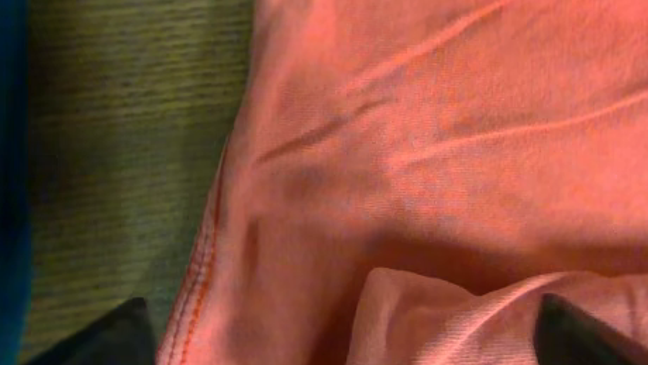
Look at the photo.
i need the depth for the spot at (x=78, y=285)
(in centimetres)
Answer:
I'd estimate 13 centimetres.
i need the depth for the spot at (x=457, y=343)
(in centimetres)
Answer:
I'd estimate 12 centimetres.
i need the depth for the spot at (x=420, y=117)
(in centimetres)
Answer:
I'd estimate 13 centimetres.
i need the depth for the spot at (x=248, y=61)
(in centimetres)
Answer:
I'd estimate 13 centimetres.
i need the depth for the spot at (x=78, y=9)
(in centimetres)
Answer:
I'd estimate 13 centimetres.
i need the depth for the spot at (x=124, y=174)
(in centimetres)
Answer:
I'd estimate 13 centimetres.
